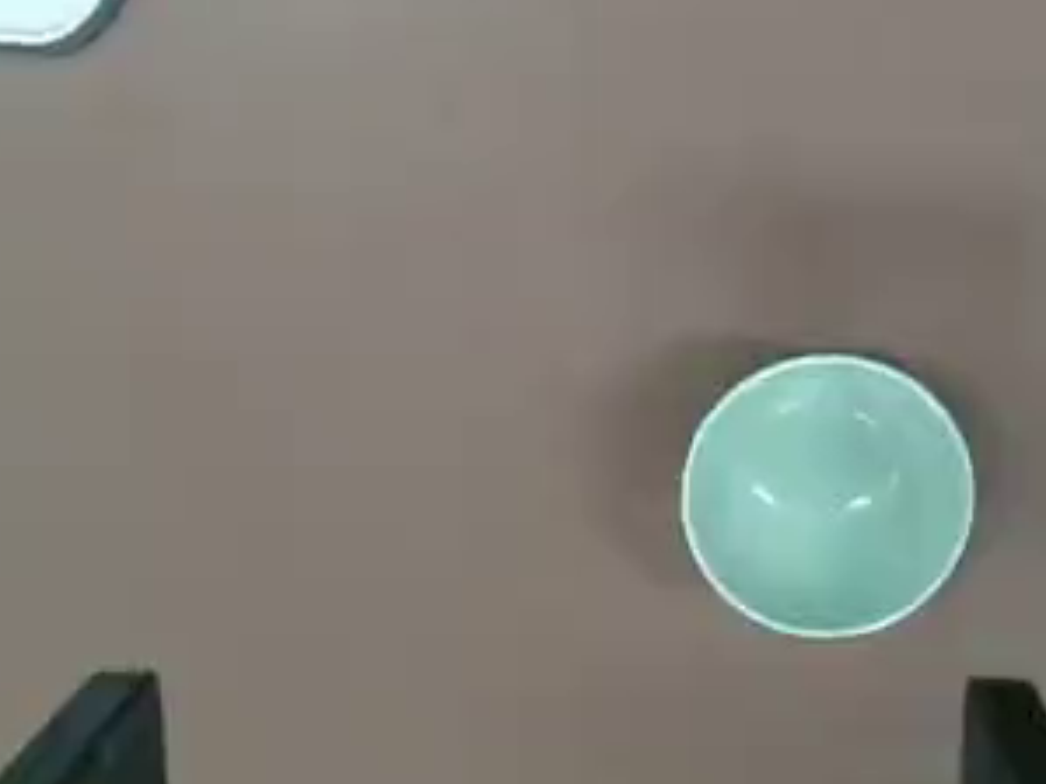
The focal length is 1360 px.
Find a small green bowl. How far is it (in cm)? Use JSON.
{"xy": [827, 470], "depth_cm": 59.4}
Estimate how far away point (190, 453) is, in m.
0.617
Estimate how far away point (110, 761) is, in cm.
12.6
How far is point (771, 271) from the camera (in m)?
0.601
